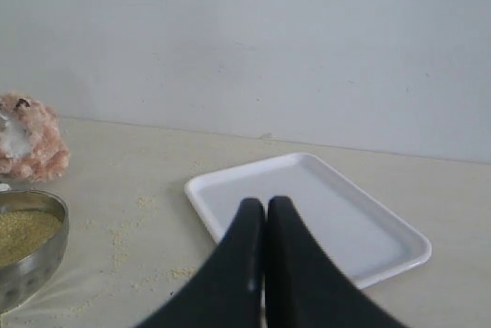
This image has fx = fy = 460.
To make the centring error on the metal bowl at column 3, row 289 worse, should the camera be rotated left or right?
Right.

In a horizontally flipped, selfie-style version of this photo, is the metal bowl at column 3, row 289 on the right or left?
Right.

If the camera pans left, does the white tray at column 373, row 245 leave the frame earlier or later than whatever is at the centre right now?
Earlier.

